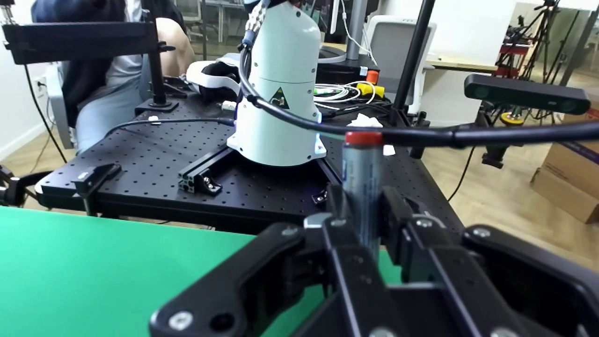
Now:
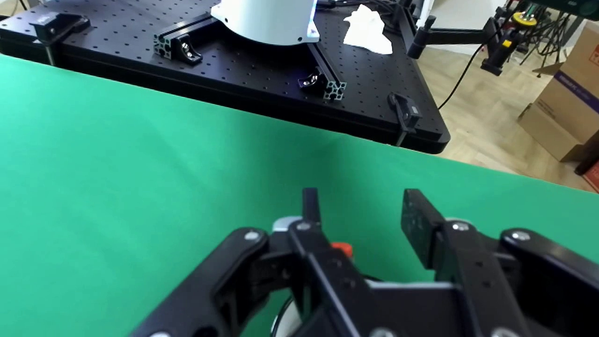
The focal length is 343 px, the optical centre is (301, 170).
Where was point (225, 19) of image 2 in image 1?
[240, 149]
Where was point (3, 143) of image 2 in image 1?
[45, 307]
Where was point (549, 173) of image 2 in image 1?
[578, 237]
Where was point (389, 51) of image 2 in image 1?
[392, 152]
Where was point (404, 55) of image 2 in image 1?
[407, 155]
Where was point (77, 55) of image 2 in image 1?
[110, 201]
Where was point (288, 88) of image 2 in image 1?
[304, 205]
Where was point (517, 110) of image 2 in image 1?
[527, 176]
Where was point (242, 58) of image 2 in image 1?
[258, 181]
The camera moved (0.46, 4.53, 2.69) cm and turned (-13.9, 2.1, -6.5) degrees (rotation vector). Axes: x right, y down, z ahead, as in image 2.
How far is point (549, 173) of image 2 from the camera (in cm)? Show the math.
In image 1: (578, 237)
Lens distortion: small
Without the rotation = (578, 237) rotated by (13.9, -2.1, 6.5) degrees = (547, 181)
Shift in y = 181 - 173 = 8 px, too small to triangulate
Depth by eye ≈ 203.0 cm
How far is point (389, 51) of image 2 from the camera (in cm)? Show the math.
In image 1: (392, 152)
Lens distortion: small
Without the rotation = (392, 152) rotated by (13.9, -2.1, 6.5) degrees = (388, 77)
Shift in y = 77 - 51 = 26 px
Pixels from centre = 77 - 170 = -93 px
Depth = (focal length · move down - pixels from centre · move ahead) / shift = (343 · 4.53 - (-93) · 2.69) / 26 = (1553.79 - (-250.17)) / 26 = 1803.96 / 26 = 69.4 cm
